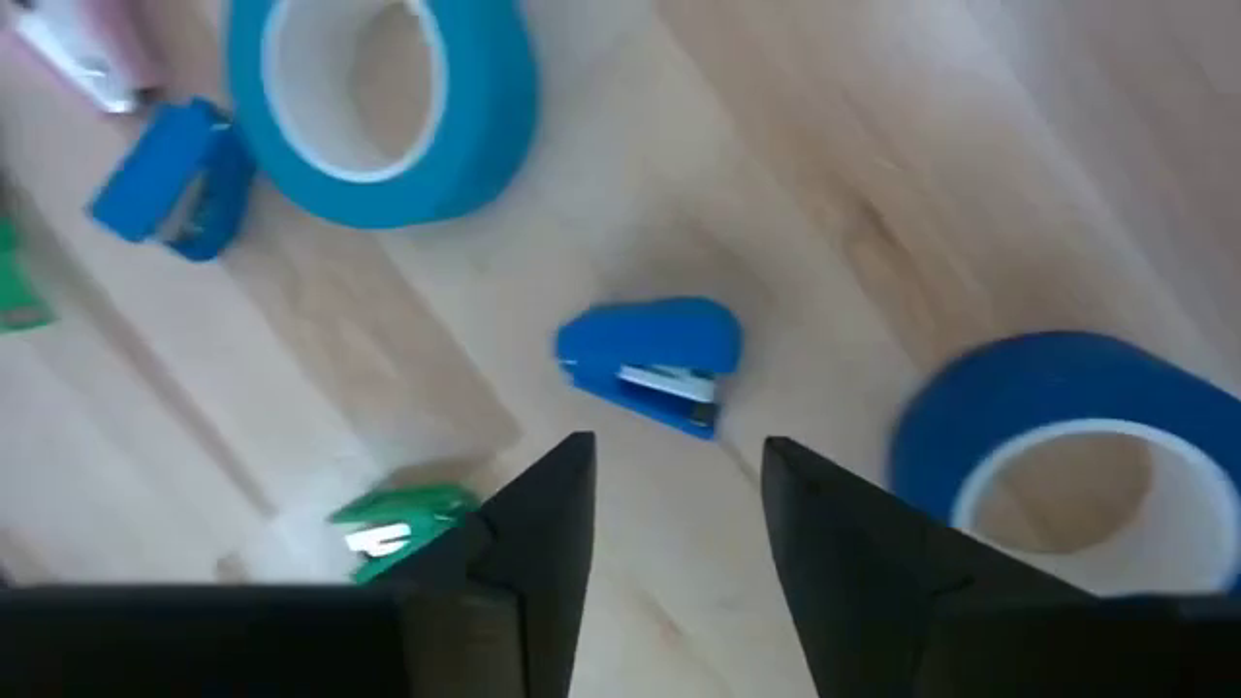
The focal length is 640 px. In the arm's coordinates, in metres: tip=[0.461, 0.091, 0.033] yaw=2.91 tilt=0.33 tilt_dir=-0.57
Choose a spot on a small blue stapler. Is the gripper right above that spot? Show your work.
Small blue stapler: at (652, 363)
Going straight down, the gripper lands at: (714, 403)
Offset right in the picture ~ -0.013 m
Offset up in the picture ~ 0.009 m
Picture right, in the arm's axes = (cos(yaw), sin(yaw)) = (cos(2.91), sin(2.91)) = (-0.973, 0.230)
Picture up, in the arm's axes = (-sin(yaw), cos(yaw)) = (-0.230, -0.973)
Move = offset right * picture right + offset up * picture up = -0.013 * (-0.973, 0.230) + 0.009 * (-0.230, -0.973) = (0.011, -0.012) m
New position = tip + move = (0.461, 0.091) + (0.011, -0.012) = (0.472, 0.079) m
Length of the move = sqrt(0.011**2 + (-0.012)**2) = 0.016 m
Lined up (within 0.02 m)? 0.016 < 0.02, so yes
